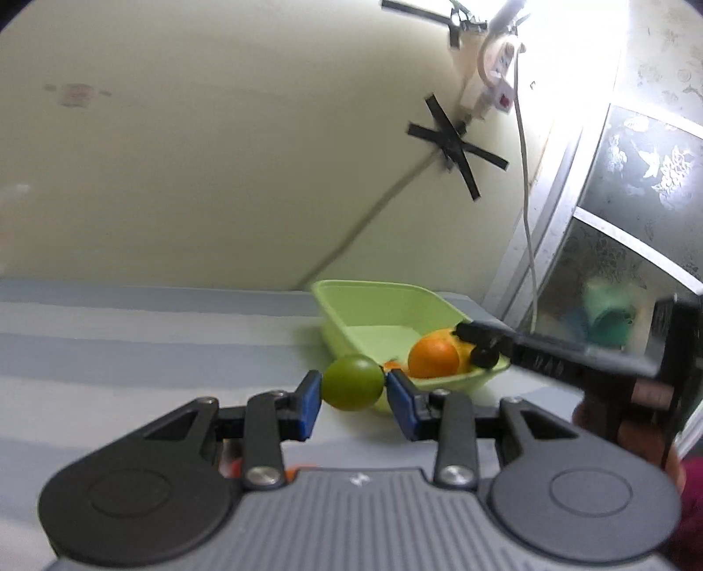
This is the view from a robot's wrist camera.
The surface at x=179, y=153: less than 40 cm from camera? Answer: yep
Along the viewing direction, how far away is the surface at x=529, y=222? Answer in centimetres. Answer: That's 58.5 cm.
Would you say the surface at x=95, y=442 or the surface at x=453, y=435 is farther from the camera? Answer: The surface at x=95, y=442.
